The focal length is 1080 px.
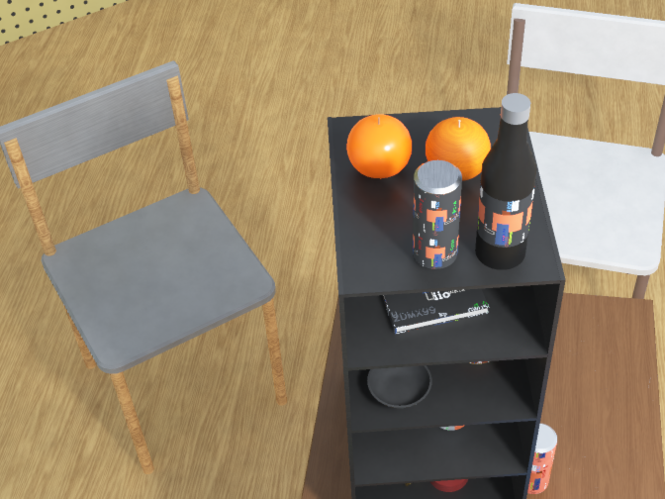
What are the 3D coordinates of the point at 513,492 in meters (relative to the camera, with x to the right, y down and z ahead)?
(0.288, 0.388, 1.723)

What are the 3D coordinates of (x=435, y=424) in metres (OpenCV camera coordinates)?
(0.141, 0.238, 1.474)

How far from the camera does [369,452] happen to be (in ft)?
5.303

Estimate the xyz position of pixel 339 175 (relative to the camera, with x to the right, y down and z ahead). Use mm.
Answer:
(10, -94, 1386)

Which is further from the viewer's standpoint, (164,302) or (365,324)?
(164,302)

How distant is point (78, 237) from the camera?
8.650 ft

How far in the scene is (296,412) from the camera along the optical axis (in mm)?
2819

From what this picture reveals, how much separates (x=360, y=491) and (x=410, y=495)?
7.9 cm

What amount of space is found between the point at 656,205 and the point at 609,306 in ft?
2.428

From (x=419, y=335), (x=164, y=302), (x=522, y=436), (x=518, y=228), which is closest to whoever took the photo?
(x=518, y=228)

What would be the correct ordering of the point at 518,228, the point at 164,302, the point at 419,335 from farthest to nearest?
the point at 164,302
the point at 419,335
the point at 518,228

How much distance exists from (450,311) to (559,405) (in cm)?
52.6

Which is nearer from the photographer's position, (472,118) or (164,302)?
(472,118)

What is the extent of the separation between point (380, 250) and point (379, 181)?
0.386 ft

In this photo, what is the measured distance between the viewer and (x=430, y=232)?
48.12 inches

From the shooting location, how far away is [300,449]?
2.743 m

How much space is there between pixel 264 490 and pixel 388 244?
1511mm

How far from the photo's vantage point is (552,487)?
1.732 metres

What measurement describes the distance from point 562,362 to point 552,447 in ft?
0.946

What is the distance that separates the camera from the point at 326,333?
298.6cm

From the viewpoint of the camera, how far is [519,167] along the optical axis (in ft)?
3.794

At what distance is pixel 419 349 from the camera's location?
54.25 inches
